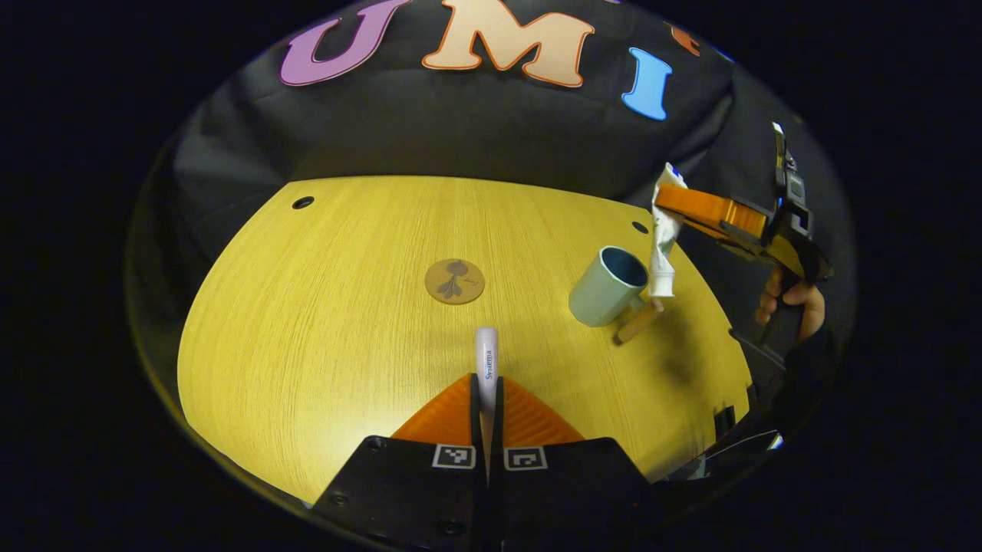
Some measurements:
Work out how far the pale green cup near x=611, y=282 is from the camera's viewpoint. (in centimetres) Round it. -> Maybe 26 centimetres.
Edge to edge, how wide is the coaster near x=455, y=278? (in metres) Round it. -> About 0.09 metres.
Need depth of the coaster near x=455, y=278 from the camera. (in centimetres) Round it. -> Somewhere near 36 centimetres.
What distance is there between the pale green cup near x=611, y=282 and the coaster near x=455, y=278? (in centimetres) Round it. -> ~21 centimetres
